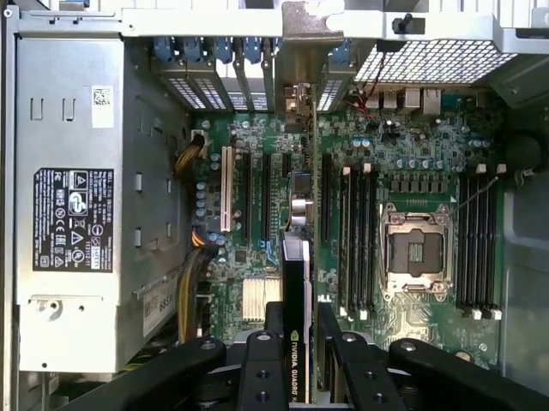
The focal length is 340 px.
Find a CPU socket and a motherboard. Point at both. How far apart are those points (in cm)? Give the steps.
CPU socket: pixel (416, 250), depth: about 35.0 cm
Motherboard: pixel (410, 193), depth: about 34.9 cm
Difference across the image: about 6.0 cm
Depth difference = 35.0 - 34.9 = 0.1 cm
Straight-line distance = sqrt(difference across the image^2 + depth difference^2) = sqrt(6.0^2 + 0.1^2) = 6.0 cm
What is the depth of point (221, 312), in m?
0.355
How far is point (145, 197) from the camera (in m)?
0.245
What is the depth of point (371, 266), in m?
0.350
